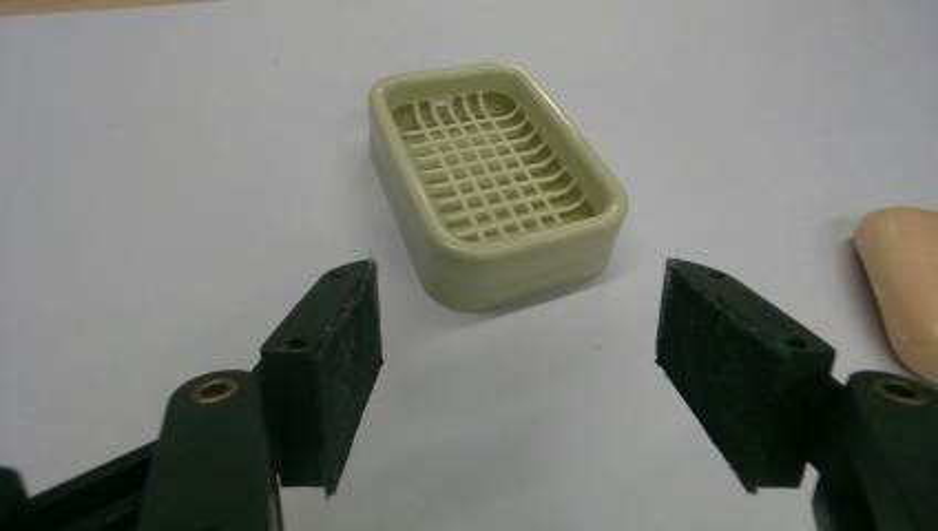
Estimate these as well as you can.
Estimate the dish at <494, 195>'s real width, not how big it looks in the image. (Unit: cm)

Around 8.9 cm.

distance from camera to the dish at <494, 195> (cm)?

Around 21.1 cm.

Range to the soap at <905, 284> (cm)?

Around 18.9 cm.

